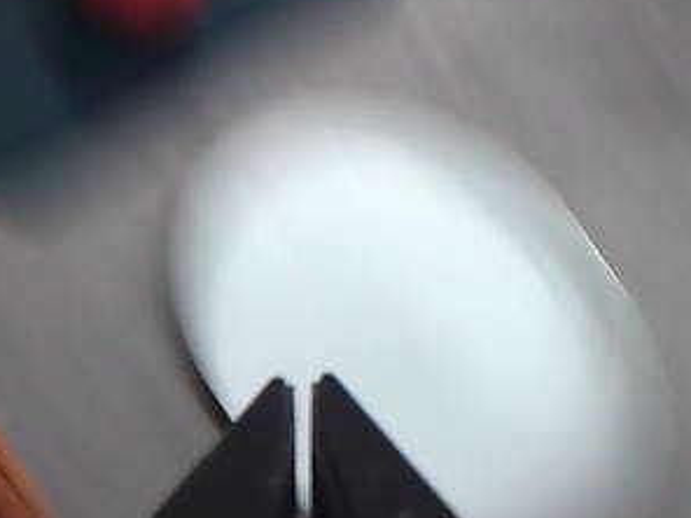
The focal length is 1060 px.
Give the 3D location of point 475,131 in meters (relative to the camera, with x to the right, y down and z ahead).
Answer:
(0.062, -0.061, 0.510)

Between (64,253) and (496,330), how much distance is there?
18.1 cm

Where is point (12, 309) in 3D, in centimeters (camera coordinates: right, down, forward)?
(-12.9, 1.9, 41.2)

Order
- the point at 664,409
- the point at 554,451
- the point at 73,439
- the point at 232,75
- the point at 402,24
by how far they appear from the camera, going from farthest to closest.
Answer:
the point at 402,24, the point at 232,75, the point at 664,409, the point at 554,451, the point at 73,439

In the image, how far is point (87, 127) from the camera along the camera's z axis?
0.466 metres

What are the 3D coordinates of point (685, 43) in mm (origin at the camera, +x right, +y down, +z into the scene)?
(188, -120, 586)

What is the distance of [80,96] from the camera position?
1.539ft

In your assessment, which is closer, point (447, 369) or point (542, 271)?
point (447, 369)

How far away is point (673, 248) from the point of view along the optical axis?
501mm

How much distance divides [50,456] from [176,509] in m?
0.310

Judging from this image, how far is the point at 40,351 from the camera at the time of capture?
0.406m

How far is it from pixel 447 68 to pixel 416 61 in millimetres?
16

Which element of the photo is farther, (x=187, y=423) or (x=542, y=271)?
(x=542, y=271)

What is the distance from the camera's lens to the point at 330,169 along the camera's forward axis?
1.567ft

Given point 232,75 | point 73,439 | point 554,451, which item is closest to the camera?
point 73,439

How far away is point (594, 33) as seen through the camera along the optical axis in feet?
1.882

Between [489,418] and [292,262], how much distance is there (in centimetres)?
10.1

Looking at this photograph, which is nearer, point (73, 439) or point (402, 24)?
point (73, 439)

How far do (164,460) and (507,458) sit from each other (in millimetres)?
130

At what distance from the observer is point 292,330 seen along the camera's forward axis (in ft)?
1.410

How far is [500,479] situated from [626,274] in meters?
0.127

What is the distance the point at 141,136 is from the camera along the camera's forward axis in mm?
470

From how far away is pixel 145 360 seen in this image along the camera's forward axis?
1.353 feet
